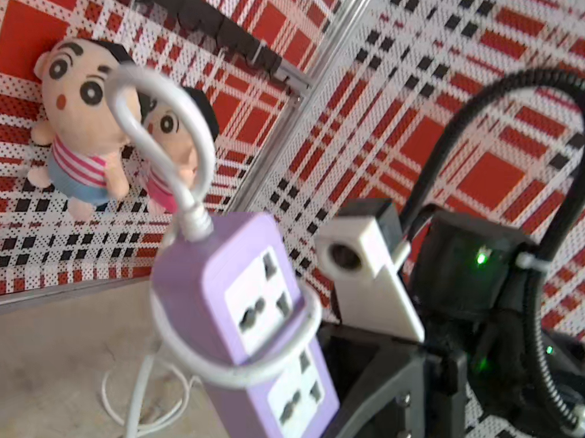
In this image, the surface at (x=500, y=0) is behind the surface at (x=189, y=17) by roughly 29cm.
In camera coordinates, the surface at (x=265, y=23) has a depth of 67cm.
In the real scene, the surface at (x=189, y=17) and the surface at (x=265, y=23) are separated by 21cm, point to point.
The surface at (x=255, y=135) appears at a camera distance of 85cm.
